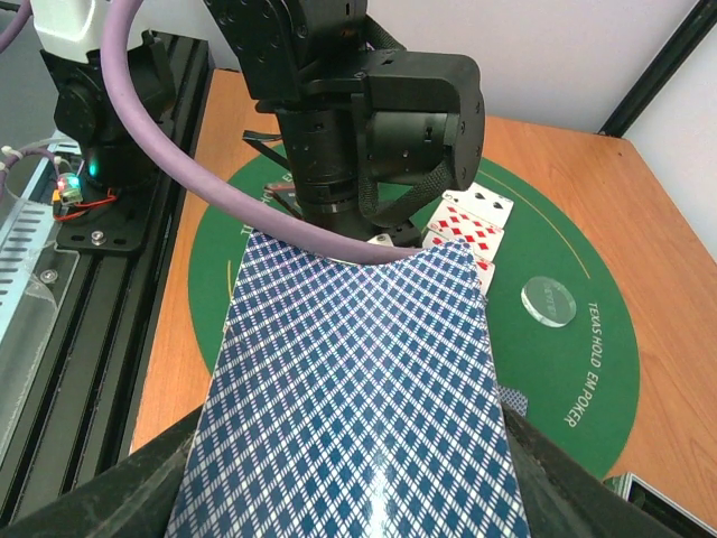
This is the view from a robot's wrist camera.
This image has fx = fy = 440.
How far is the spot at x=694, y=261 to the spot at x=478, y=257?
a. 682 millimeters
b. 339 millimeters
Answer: b.
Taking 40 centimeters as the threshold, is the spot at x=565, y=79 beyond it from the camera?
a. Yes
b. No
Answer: a.
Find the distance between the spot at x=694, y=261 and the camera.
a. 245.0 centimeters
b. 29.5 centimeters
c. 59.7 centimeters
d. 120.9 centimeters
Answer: c.
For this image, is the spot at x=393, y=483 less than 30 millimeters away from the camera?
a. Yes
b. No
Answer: b.
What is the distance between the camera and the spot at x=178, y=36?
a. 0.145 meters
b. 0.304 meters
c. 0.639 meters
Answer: c.
